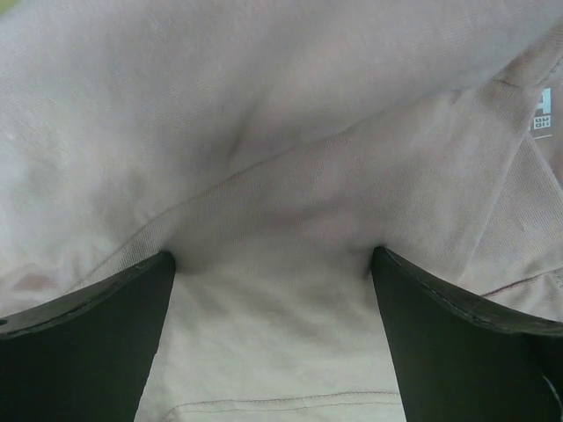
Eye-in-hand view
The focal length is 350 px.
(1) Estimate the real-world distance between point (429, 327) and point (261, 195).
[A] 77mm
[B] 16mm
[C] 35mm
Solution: A
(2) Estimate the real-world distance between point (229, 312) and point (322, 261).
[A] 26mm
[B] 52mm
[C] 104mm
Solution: B
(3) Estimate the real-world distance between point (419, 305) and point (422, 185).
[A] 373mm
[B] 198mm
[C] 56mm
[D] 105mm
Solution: C
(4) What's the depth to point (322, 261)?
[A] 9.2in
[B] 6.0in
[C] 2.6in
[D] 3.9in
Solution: B
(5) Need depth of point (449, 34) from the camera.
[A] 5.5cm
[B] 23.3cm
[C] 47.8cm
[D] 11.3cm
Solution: D
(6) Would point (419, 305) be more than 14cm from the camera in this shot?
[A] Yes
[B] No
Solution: B
